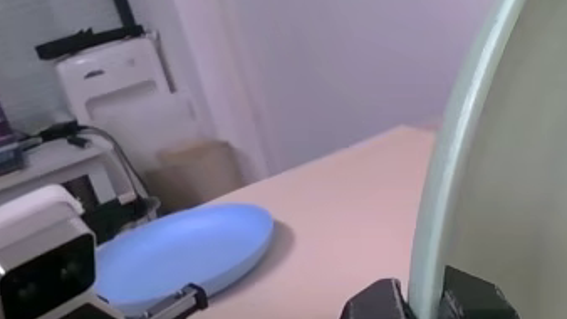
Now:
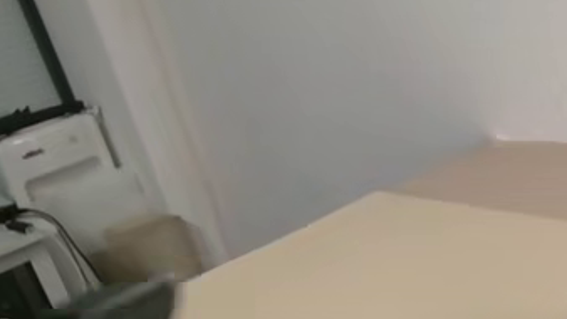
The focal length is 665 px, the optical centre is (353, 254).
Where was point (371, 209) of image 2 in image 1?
[398, 144]
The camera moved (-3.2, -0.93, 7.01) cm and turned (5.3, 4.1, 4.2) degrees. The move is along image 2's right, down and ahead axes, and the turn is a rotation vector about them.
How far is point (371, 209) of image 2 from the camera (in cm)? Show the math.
Same point in image 1: (398, 144)
Lens distortion: small
Corrected for the turn = (398, 144) rotated by (-5.3, -4.1, -4.2) degrees = (344, 205)
Shift in x = 344 - 371 = -27 px
Pixels from centre = 344 - 353 = -9 px
Depth = (focal length * move right - pixels from centre * move ahead) / shift = (665 * (-3.2) - (-9) * 7.01) / (-27) = (-2128 - (-63.09)) / (-27) = -2064.91 / (-27) = 76.5 cm
